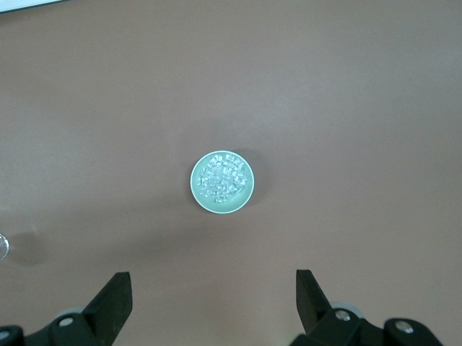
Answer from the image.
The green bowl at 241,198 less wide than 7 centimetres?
no

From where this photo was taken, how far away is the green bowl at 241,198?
~61.1 centimetres

